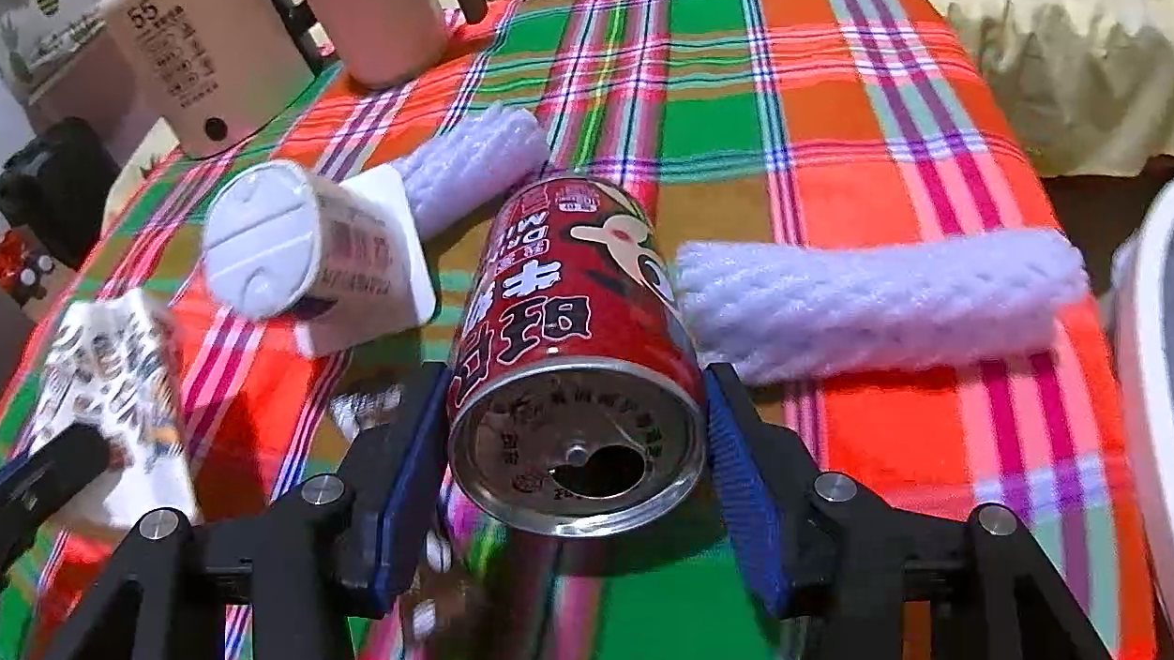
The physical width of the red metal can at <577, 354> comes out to four centimetres.
